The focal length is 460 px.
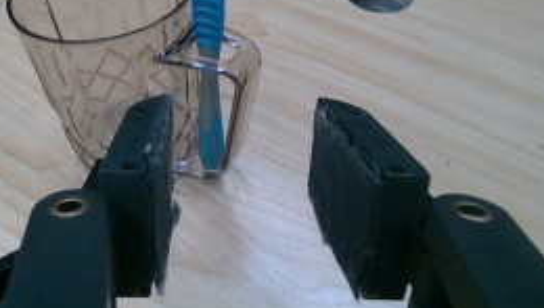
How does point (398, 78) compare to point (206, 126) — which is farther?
point (398, 78)

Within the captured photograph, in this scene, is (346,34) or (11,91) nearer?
(11,91)

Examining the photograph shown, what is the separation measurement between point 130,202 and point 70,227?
1.2 cm

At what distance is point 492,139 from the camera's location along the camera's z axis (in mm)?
268

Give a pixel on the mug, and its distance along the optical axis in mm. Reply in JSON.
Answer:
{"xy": [109, 47], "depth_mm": 154}

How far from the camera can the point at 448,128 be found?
271 mm

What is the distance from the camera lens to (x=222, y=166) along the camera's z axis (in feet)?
0.719

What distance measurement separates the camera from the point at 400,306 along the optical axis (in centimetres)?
20.7

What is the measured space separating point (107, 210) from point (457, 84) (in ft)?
0.879

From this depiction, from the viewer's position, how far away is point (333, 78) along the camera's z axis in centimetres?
29.2

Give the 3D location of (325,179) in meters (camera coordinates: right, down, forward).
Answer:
(0.011, 0.005, 0.100)

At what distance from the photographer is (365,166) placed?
8.1cm

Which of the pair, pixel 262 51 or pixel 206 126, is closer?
pixel 206 126

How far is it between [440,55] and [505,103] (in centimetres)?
5.0

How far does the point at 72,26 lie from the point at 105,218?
176 millimetres

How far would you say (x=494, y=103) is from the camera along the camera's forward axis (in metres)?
0.285

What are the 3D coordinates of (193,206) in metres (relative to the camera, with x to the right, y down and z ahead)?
(-0.040, 0.026, 0.230)

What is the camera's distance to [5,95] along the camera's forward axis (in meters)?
0.269
